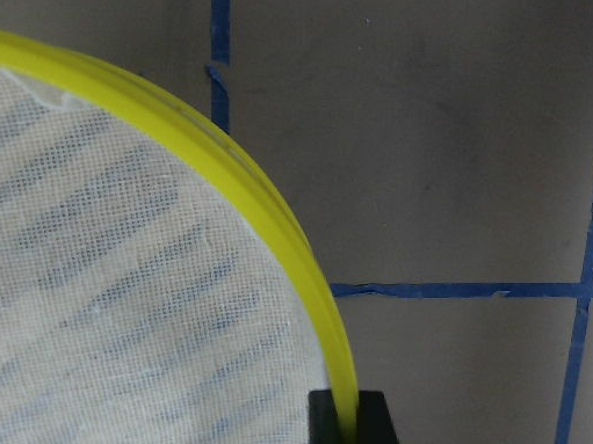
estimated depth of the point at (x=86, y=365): 6.4in
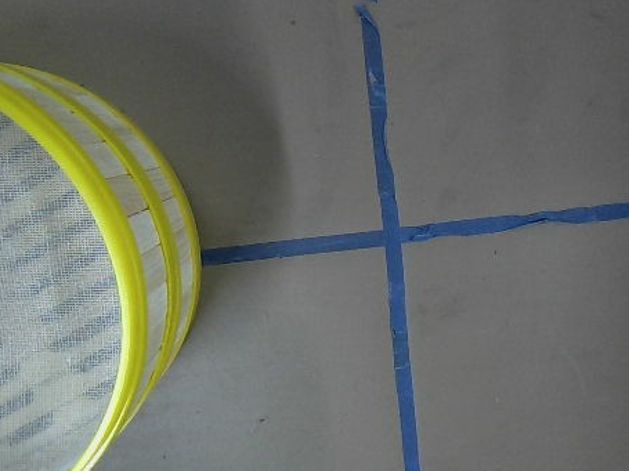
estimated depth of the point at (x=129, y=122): 14.4in
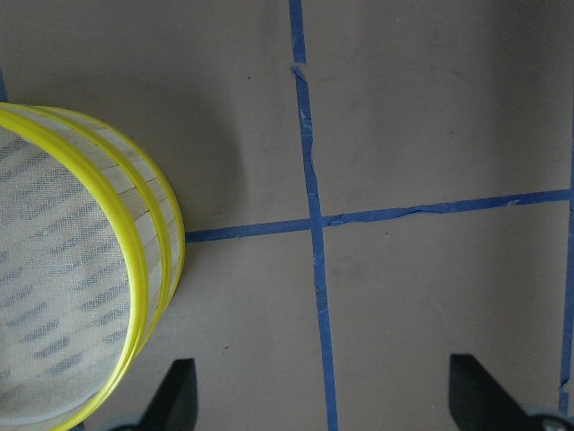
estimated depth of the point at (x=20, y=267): 10.6in
